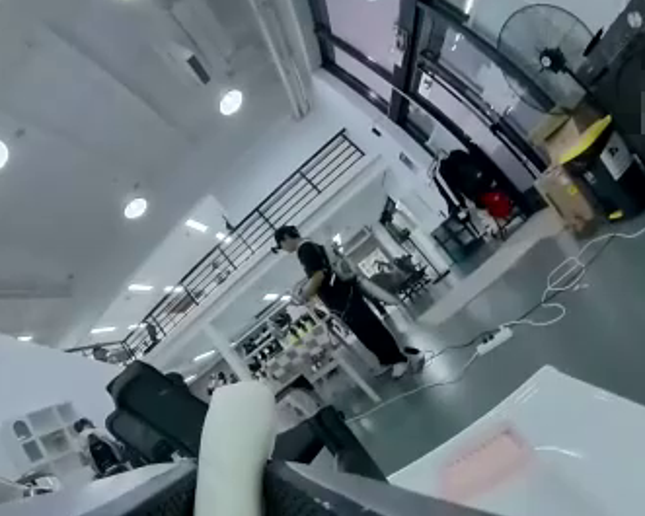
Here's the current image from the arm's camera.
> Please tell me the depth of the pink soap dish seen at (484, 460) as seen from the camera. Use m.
~0.322 metres
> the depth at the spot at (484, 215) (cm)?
~407.5 centimetres
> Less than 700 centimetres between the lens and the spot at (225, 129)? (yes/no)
Yes
